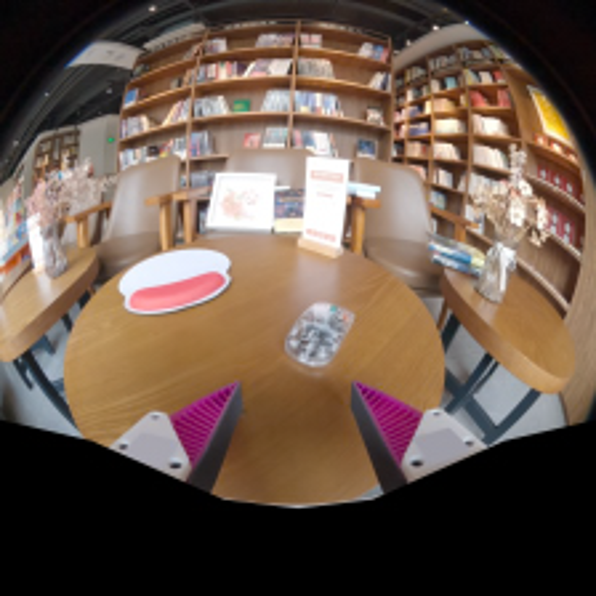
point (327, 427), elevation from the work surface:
0 cm.
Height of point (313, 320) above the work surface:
2 cm.
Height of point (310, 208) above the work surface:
10 cm.
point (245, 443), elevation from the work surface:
0 cm.
